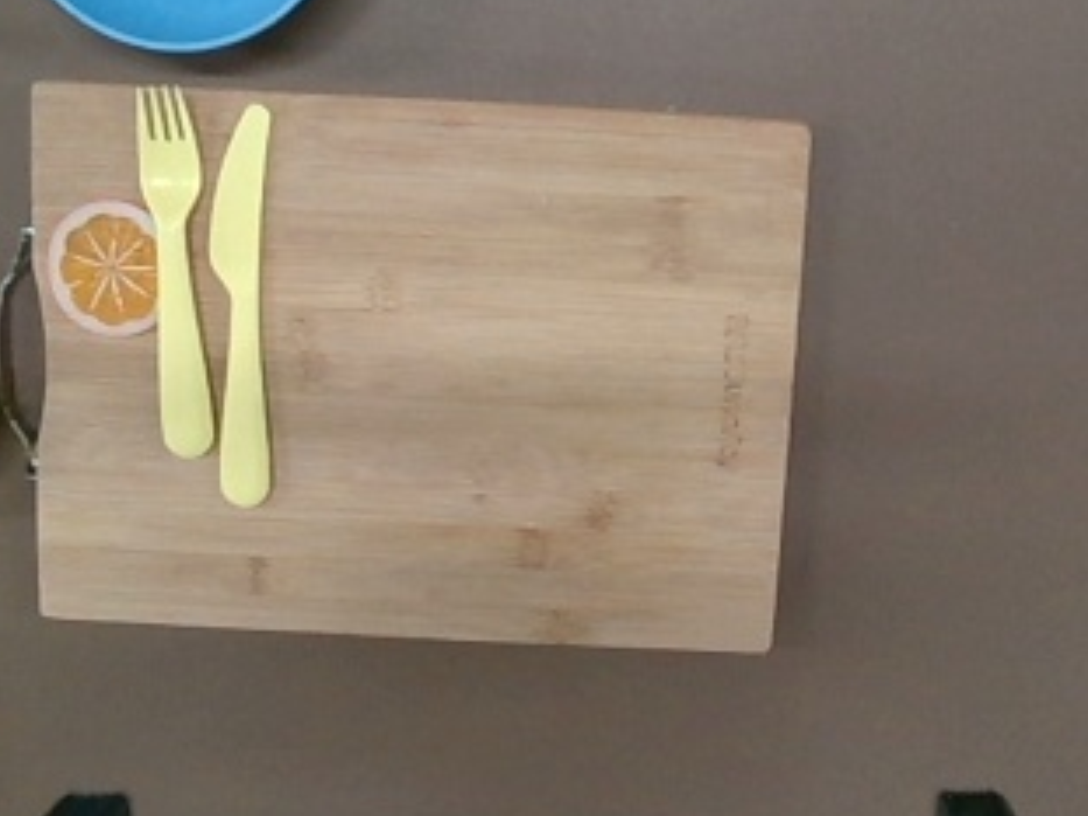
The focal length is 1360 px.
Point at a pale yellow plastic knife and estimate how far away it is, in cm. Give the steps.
Pixel: (236, 225)
Opposite edges: (241, 113), (241, 506)
Apparent size = 506 − 113 = 393 px
Actual size ≈ 17.0 cm
Distance = focal length × actual size ÷ apparent size = 1360 × 17.0 ÷ 393 = 58.8 cm
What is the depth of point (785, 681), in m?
0.627
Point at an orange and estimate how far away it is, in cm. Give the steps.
Pixel: (103, 243)
Opposite edges: (103, 201), (103, 334)
Apparent size = 334 − 201 = 133 px
Actual size ≈ 5.7 cm
Distance = focal length × actual size ÷ apparent size = 1360 × 5.7 ÷ 133 = 58.3 cm
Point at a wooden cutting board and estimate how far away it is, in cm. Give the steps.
Pixel: (530, 309)
Opposite edges: (48, 348), (792, 390)
Apparent size = √((792 − 48)² + (390 − 348)²) = 745 px
Actual size ≈ 32.4 cm
Distance = focal length × actual size ÷ apparent size = 1360 × 32.4 ÷ 745 = 59.1 cm
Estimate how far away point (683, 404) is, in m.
0.596
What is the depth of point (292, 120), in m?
0.573
